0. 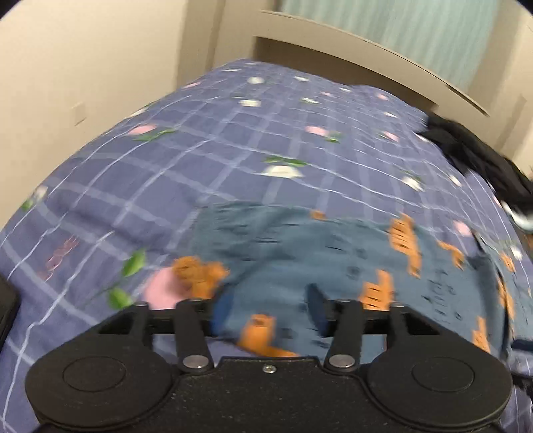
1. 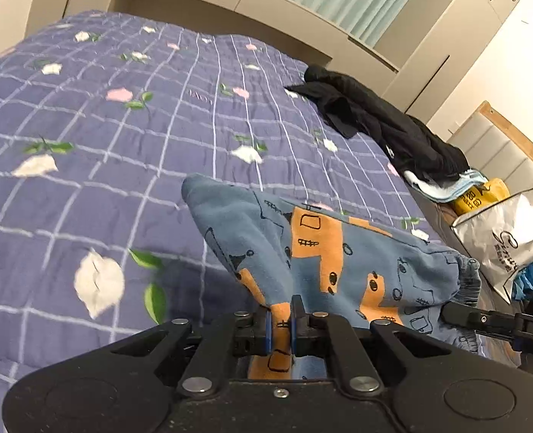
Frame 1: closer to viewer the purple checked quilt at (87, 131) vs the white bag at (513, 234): The purple checked quilt
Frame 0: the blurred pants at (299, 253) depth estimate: 227mm
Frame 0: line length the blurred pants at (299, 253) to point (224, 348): 107mm
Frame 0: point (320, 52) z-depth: 1368mm
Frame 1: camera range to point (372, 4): 1591mm
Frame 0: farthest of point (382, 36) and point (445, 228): Point (382, 36)
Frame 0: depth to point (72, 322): 142mm
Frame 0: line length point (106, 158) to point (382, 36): 2131mm
